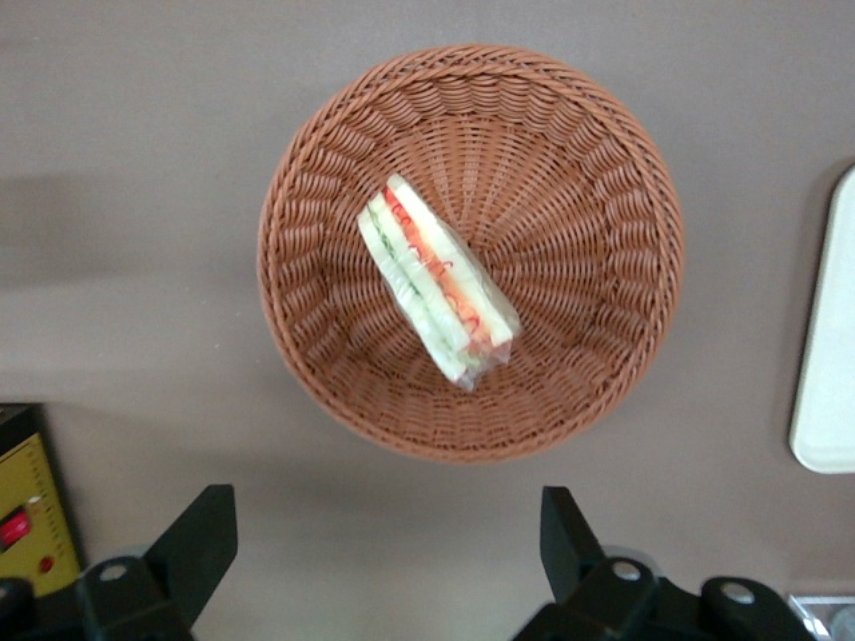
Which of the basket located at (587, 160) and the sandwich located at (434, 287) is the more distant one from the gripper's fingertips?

the basket

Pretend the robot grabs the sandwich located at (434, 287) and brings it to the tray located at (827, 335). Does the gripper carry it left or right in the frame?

right

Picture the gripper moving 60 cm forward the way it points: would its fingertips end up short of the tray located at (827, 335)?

no

